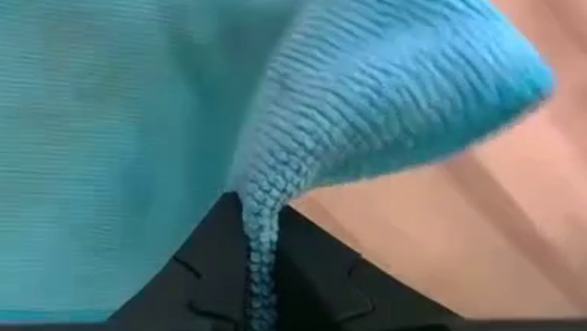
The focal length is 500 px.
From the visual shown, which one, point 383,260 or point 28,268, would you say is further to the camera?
point 383,260

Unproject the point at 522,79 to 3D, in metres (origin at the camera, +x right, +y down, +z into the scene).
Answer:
(0.047, -0.018, 0.112)

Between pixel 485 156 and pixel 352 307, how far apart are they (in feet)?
0.741

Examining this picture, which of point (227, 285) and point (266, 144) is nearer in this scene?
point (227, 285)

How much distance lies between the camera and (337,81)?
4.18 inches

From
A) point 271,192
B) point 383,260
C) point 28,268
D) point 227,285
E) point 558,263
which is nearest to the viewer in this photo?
point 227,285

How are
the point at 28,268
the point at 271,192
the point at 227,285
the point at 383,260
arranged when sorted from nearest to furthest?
the point at 227,285, the point at 271,192, the point at 28,268, the point at 383,260

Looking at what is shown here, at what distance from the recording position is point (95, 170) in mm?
199

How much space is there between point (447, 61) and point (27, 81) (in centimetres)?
15.6

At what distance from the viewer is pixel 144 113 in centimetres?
20.2

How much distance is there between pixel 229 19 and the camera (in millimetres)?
204

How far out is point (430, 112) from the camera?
0.111 metres

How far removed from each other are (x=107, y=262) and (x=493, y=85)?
0.164 meters

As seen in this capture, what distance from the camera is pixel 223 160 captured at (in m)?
0.215

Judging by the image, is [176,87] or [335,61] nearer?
[335,61]

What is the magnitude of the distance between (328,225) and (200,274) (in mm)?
178

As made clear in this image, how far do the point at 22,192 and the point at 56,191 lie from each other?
0.043ft

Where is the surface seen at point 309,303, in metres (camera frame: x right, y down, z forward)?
(0.002, 0.019, 0.074)

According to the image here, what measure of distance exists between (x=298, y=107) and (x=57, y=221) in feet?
0.457

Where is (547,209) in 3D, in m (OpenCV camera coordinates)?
(0.133, 0.023, 0.291)

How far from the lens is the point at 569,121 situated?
28.8cm

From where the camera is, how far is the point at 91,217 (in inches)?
7.95

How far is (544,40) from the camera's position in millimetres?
274
